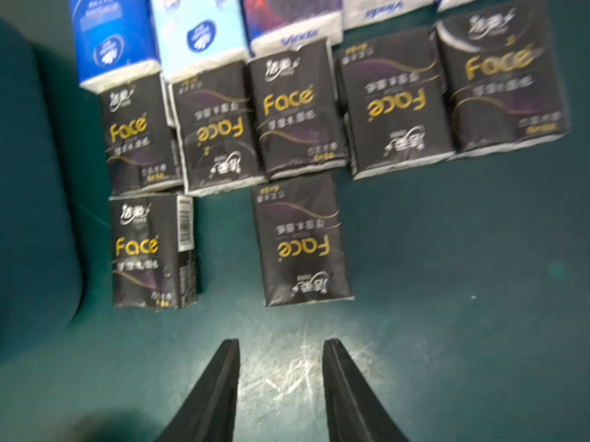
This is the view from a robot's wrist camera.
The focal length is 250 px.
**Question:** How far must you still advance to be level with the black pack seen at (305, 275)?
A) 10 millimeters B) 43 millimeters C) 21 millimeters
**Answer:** B) 43 millimeters

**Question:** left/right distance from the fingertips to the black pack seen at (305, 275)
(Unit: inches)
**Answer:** right by 0.7 inches

